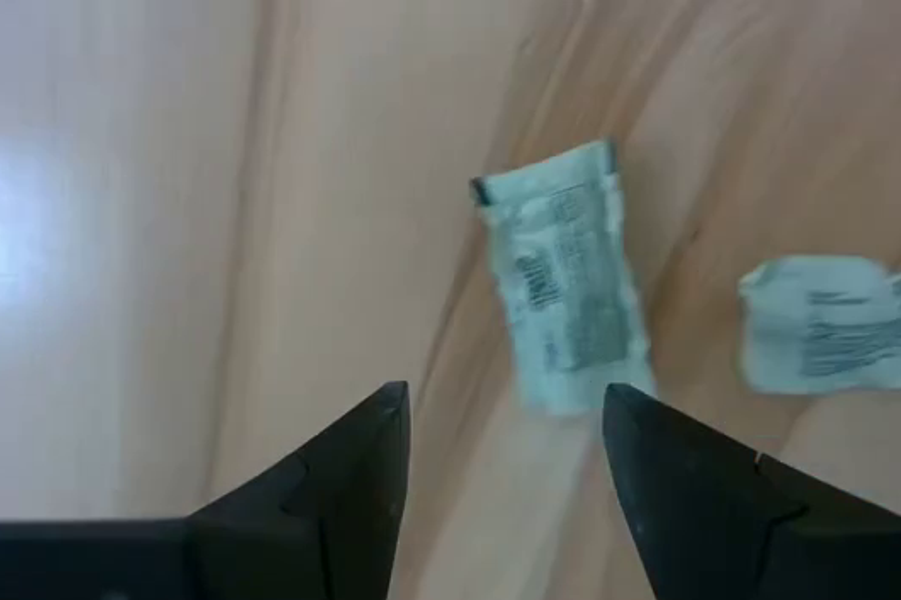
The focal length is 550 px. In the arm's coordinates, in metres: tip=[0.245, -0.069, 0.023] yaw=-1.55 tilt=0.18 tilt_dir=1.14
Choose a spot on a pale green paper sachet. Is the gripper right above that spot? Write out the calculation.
Pale green paper sachet: pixel (549, 203)
Where the gripper would land: (517, 364)
Offset right in the picture ≈ 0.007 m
Offset up in the picture ≈ 0.039 m
Picture right, in the arm's axes = (cos(yaw), sin(yaw)) = (cos(-1.55), sin(-1.55)) = (0.021, -1.000)
Picture up, in the arm's axes = (-sin(yaw), cos(yaw)) = (1.000, 0.021)
Move = offset right · picture right + offset up · picture up = 0.007 · (0.021, -1.000) + 0.039 · (1.000, 0.021) = (0.039, -0.006) m
Goal = tip + move = (0.245, -0.069) + (0.039, -0.006) = (0.284, -0.075) m
Length of the move = √(0.039² + (-0.006)²) = 0.039 m
Lined up (within 0.02 m)? 0.039 ≥ 0.02, so no
